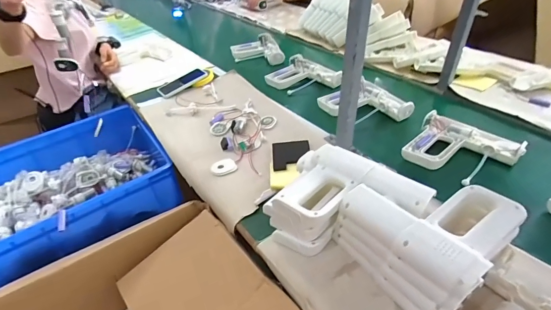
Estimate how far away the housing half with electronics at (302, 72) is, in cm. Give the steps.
Opposite edges: (264, 75), (342, 73)
Real span ≈ 26.1 cm
Span in pixels = √((342 − 264)² + (75 − 73)²) = 78 px
Focal length ≈ 330 px
Depth = focal length × real span / span in pixels = 330 × 26.1 / 78 = 110.4 cm
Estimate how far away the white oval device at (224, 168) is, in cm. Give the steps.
Opposite edges: (211, 172), (235, 163)
Real span ≈ 6.1 cm
Span in pixels = √((235 − 211)² + (172 − 163)²) = 26 px
Depth = focal length × real span / span in pixels = 330 × 6.1 / 26 = 77.4 cm
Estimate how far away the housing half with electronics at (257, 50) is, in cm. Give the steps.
Opposite edges: (231, 52), (283, 52)
Real span ≈ 21.0 cm
Span in pixels = 283 − 231 = 52 px
Depth = focal length × real span / span in pixels = 330 × 21.0 / 52 = 133.3 cm
